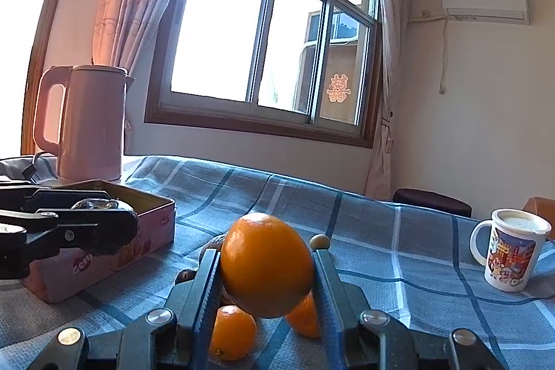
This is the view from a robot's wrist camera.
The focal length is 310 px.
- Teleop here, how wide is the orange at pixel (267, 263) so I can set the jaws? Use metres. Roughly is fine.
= 0.04
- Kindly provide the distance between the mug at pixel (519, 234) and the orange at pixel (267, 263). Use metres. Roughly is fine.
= 0.38
